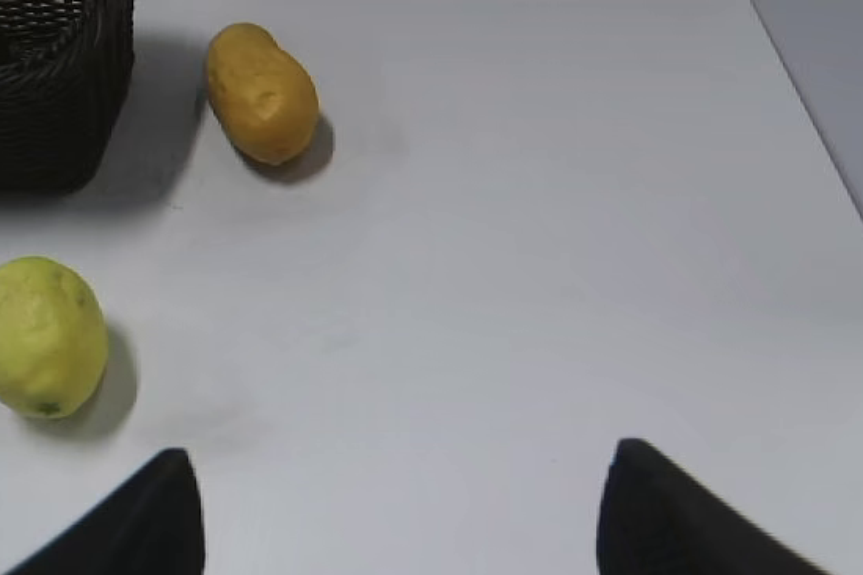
- How much farther forward along the gripper's axis is the lemon than the fingertips?
(1) 23.8cm
(2) 14.3cm
- 1
- How far back from the lens is the orange-yellow oblong fruit?
(1) 47.9cm
(2) 25.9cm
- 1
- To get my fingers lined up with the orange-yellow oblong fruit, which way and how far do I move sideways?
(1) 8.0cm right
(2) 8.0cm left
- 2
- Compared with the jaws, is the lemon on the left or the right?
(1) left
(2) right
- 1
